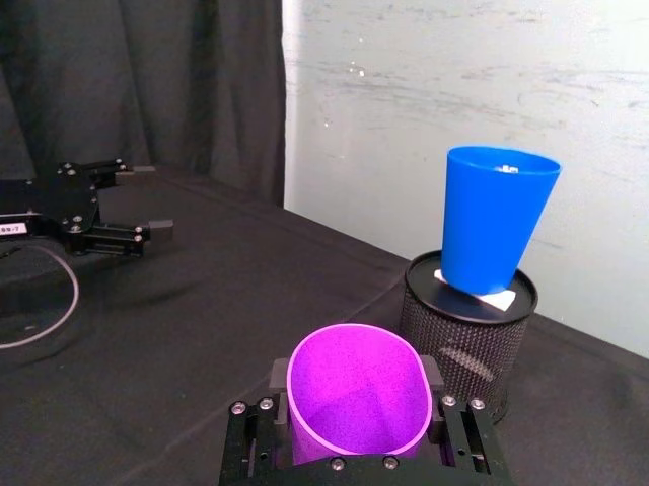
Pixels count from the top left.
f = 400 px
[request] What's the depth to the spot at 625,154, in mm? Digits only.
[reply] 551
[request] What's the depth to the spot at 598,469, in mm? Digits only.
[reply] 254
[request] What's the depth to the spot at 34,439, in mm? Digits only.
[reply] 252
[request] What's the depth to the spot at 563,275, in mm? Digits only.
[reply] 658
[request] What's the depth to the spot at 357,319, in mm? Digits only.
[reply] 382
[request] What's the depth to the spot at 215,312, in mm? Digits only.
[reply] 380
